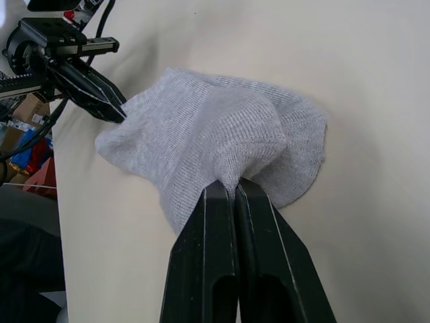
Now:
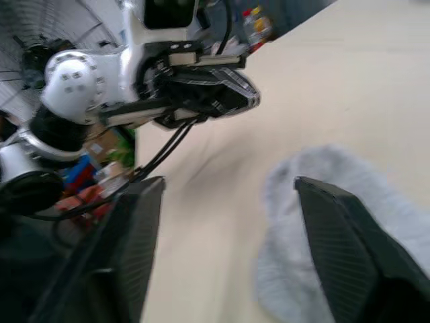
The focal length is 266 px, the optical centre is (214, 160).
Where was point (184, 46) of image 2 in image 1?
moved
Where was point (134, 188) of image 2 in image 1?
on the gripper
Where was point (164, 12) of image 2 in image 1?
out of view
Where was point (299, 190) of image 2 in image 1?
on the gripper
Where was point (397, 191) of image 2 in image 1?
[241, 53]
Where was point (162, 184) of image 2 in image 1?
on the gripper
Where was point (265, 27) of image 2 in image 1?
out of view
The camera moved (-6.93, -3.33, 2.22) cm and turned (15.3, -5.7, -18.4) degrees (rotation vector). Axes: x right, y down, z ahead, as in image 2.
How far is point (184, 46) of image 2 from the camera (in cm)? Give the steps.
Same point in image 1: it moved, so can't triangulate
Depth: about 21.1 cm
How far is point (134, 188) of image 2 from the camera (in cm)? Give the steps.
Same point in image 1: it moves with the camera, so can't triangulate
Depth: about 8.2 cm
